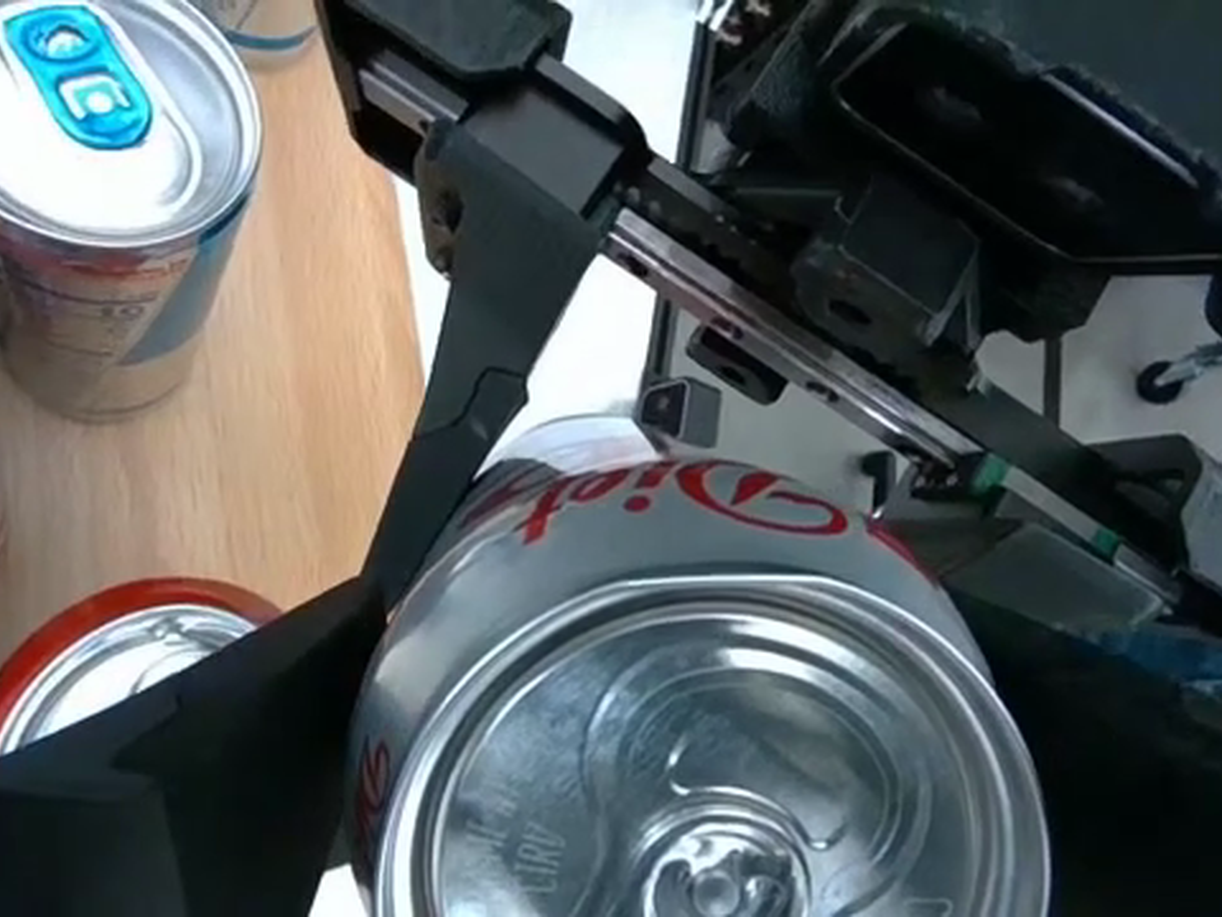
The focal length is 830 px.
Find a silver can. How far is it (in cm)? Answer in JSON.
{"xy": [686, 727], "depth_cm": 7.0}
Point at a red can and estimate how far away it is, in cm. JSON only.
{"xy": [154, 625], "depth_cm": 14.0}
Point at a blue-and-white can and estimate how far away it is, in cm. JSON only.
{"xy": [260, 36], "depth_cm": 27.1}
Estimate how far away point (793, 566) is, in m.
0.070
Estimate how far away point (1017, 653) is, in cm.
8.1
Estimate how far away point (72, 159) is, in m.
0.134
